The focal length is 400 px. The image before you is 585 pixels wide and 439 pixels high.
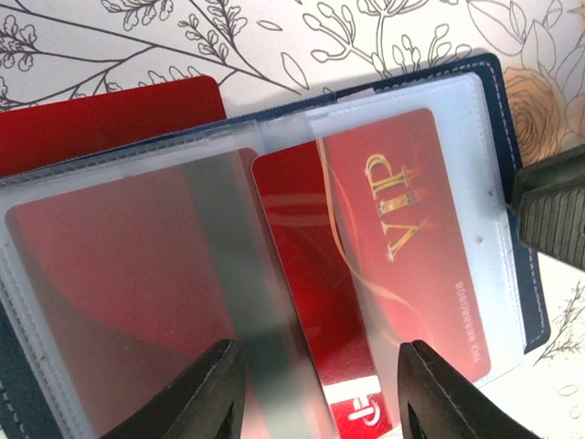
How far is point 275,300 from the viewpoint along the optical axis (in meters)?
0.099

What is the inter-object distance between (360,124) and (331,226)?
28 mm

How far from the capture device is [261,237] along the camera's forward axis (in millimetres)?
97

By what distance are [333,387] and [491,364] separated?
0.058 meters

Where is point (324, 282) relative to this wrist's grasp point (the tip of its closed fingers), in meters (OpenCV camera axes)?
(0.001, -0.018, 0.007)

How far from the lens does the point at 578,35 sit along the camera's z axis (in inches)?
5.20

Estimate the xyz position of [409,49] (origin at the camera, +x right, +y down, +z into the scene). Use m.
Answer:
(0.035, -0.051, 0.116)

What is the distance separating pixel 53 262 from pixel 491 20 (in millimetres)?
140

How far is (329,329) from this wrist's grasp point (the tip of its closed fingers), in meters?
0.010

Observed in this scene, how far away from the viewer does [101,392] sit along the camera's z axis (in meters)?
0.090

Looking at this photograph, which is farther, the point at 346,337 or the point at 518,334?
the point at 518,334

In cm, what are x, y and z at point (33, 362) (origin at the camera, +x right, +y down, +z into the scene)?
(-5.7, 3.2, 9.1)

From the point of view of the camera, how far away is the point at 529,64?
12.8 cm

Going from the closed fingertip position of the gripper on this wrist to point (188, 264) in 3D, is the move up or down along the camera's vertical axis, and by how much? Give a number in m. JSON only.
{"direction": "up", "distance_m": 0.024}

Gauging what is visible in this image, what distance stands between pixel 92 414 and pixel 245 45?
9.6 centimetres

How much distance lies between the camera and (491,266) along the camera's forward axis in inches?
4.79

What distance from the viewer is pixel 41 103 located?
94 mm

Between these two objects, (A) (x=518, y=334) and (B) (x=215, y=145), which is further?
(A) (x=518, y=334)

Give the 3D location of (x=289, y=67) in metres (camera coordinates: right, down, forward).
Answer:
(-0.001, -0.041, 0.108)

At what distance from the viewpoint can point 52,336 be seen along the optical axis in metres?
0.087

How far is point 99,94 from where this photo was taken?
96 millimetres

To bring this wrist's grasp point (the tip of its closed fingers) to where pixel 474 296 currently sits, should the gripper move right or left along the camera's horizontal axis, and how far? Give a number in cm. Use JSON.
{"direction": "right", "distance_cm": 4.9}

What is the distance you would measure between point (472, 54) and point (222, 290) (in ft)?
0.343

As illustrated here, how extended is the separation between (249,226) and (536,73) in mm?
112
